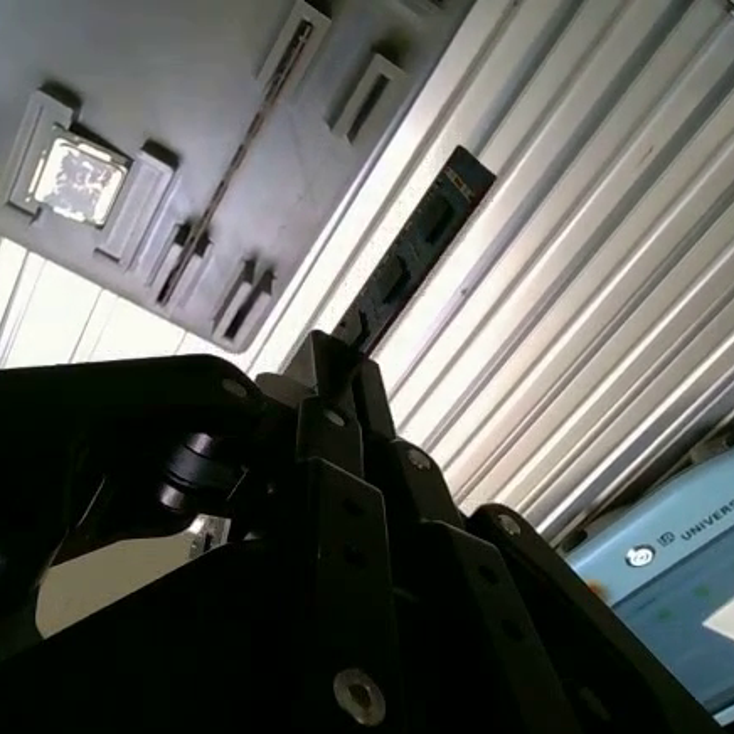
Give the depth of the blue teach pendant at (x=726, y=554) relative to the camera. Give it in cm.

I'd say 38.7cm.

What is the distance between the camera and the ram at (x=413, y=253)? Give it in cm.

I'd say 14.5cm.

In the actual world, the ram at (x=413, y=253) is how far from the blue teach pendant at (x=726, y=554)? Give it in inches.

I get 13.8in.

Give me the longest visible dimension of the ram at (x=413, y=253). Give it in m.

close to 0.047m

